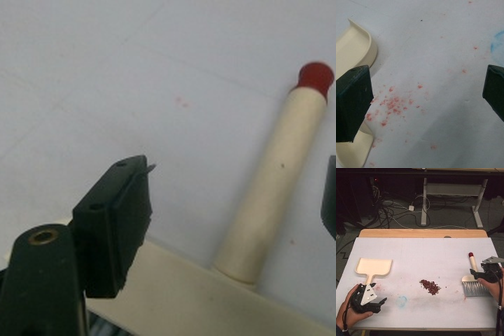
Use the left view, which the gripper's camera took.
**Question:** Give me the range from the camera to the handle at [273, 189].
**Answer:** Roughly 14.8 centimeters.

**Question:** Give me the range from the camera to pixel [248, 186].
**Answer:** Roughly 15.7 centimeters.

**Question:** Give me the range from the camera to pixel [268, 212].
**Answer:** Roughly 14.1 centimeters.

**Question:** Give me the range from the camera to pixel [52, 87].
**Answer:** Roughly 20.1 centimeters.

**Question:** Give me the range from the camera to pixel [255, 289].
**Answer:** Roughly 13.1 centimeters.

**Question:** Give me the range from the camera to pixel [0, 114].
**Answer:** Roughly 19.1 centimeters.

